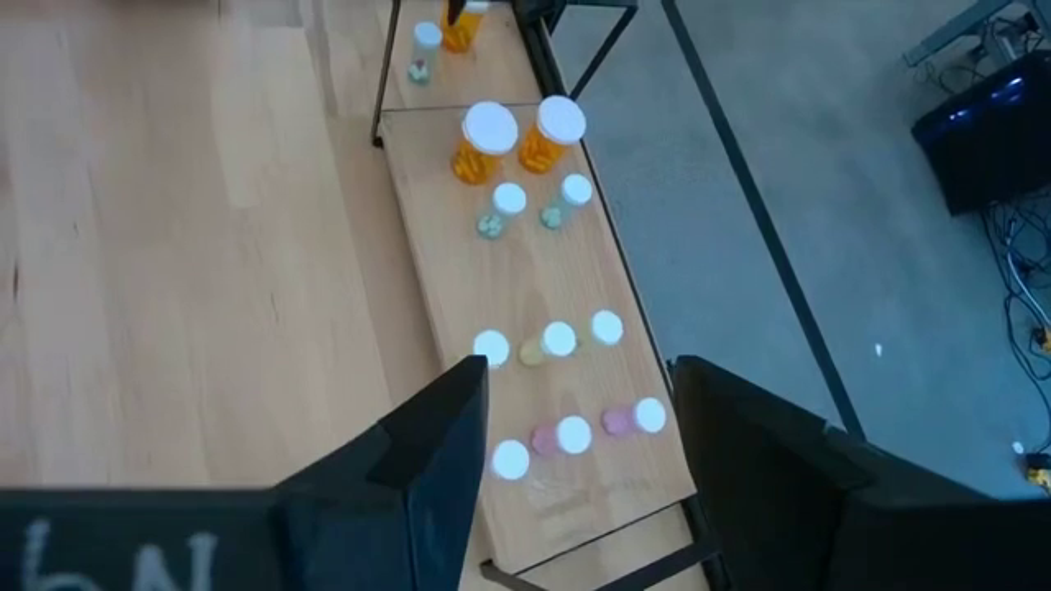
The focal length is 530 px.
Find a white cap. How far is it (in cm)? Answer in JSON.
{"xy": [490, 125], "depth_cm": 43.1}
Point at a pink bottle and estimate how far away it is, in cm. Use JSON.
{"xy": [641, 417], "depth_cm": 40.4}
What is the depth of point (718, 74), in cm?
213.3
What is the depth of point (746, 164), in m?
2.04
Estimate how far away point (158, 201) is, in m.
0.43
